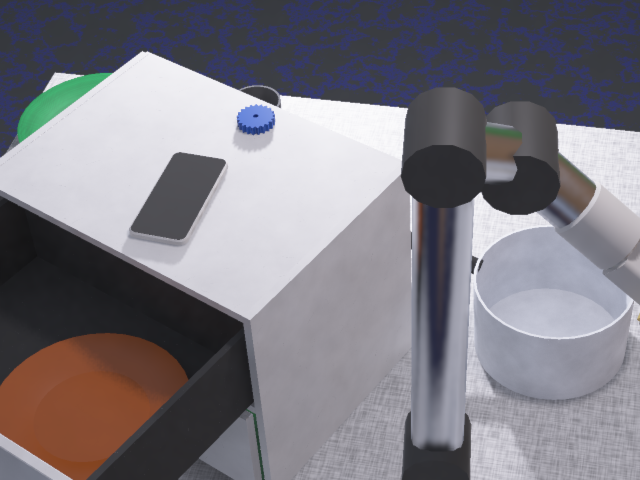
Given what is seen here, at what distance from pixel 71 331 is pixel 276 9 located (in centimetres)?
210.9

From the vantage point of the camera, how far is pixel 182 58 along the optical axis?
3.518 metres

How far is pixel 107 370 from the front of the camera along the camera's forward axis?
5.303 feet

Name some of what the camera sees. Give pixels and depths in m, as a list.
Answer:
- gear [256, 119]: 1.690 m
- pot [547, 305]: 1.876 m

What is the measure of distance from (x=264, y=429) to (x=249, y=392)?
53 millimetres

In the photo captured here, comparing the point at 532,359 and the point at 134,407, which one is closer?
the point at 134,407

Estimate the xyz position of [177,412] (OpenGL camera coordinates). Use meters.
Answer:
(-0.147, -0.177, -1.452)

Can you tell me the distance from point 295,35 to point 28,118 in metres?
1.447

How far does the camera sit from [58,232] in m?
1.695

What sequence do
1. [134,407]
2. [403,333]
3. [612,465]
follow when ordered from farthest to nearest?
1. [403,333]
2. [612,465]
3. [134,407]

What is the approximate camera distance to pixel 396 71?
3.428 m

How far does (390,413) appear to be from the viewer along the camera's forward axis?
1.763 metres

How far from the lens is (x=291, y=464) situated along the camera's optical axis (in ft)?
5.513

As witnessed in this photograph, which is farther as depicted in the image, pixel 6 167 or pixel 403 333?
pixel 403 333

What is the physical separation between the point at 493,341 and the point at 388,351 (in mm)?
135

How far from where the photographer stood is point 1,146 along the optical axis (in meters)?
3.305

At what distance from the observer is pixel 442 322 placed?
4.332ft

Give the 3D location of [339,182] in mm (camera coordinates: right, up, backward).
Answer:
(22, 66, -1615)
